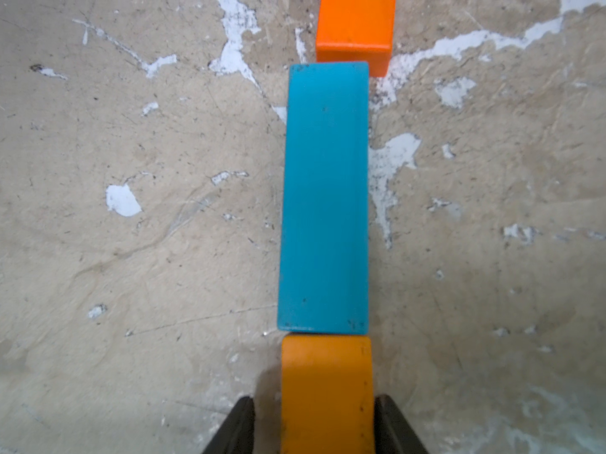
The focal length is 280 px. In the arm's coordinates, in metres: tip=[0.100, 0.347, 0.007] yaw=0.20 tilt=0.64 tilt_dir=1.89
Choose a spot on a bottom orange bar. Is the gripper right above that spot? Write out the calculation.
Bottom orange bar: pixel (327, 414)
Spot straight below the gripper: (313, 413)
Gap right in the image ≈ 0.006 m
Gap up in the image ≈ 0.003 m
Image right, in the arm's axes = (cos(yaw), sin(yaw)) = (cos(0.20), sin(0.20)) = (0.980, 0.199)
Image up, in the arm's axes = (-sin(yaw), cos(yaw)) = (-0.199, 0.980)
Move = gap right × image right + gap up × image up = 0.006 × (0.980, 0.199) + 0.003 × (-0.199, 0.980) = (0.005, 0.004) m
Goal = tip + move = (0.100, 0.347) + (0.005, 0.004) = (0.105, 0.351) m
Length of the move = √(0.005² + 0.004²) = 0.006 m
Lined up (within 0.02 m)? 0.006 < 0.02, so yes
